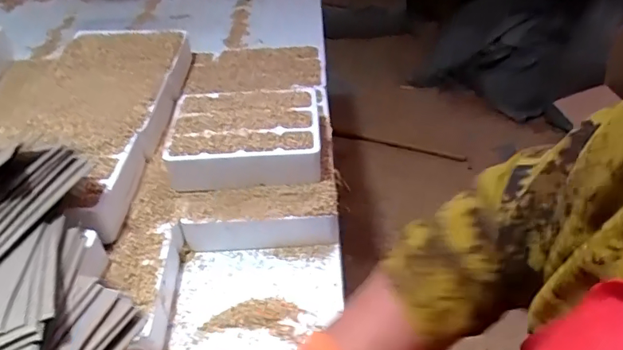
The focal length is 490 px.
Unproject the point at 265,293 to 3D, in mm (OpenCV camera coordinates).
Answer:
(-70, 181, 748)

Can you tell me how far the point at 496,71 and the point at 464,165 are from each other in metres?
0.475

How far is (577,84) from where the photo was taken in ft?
8.282

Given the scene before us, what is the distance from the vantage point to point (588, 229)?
0.785 ft

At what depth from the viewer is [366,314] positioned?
1.164 feet

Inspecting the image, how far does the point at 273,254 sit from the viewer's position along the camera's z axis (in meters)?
0.808

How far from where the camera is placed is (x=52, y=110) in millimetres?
850

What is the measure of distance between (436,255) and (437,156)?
218.0 cm

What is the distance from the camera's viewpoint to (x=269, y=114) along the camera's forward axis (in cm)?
85.4

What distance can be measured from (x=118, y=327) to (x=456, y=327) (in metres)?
0.343

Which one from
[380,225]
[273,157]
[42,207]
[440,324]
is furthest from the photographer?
[380,225]

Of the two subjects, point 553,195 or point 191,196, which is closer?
point 553,195

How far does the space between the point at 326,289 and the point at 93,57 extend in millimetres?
661

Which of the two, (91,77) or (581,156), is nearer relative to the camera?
(581,156)

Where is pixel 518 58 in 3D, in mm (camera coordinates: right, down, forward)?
(966, -546, 2285)

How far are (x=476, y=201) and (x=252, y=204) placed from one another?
0.478 m

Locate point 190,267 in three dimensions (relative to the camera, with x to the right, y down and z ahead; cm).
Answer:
(-19.5, 15.0, 78.8)

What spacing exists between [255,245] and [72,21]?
1.191 m

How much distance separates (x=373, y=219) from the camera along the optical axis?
189.8 centimetres

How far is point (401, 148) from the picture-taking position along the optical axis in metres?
2.470

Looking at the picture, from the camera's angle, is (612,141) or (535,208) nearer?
(612,141)

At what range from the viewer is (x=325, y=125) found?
955mm

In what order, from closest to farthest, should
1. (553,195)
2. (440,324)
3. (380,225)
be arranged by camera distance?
(553,195), (440,324), (380,225)
